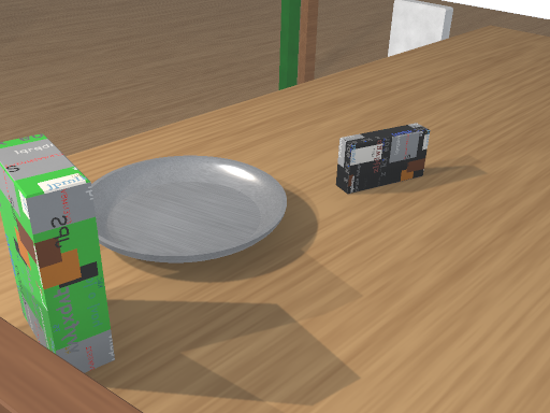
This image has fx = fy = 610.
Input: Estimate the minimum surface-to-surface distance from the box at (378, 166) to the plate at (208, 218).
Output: approximately 55 mm
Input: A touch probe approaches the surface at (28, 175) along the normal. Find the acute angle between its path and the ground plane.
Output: approximately 90 deg
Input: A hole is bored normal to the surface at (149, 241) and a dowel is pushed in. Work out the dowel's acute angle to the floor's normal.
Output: approximately 0 deg
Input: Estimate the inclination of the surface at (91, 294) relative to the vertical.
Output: approximately 0 deg
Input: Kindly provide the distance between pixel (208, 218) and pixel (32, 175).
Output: approximately 172 mm
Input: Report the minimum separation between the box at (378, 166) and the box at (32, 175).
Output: approximately 215 mm
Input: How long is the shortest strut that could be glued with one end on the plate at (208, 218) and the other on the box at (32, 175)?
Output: approximately 33 mm
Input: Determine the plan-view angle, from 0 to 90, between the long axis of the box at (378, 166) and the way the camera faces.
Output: approximately 61 deg
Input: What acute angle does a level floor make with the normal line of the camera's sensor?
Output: approximately 29 deg
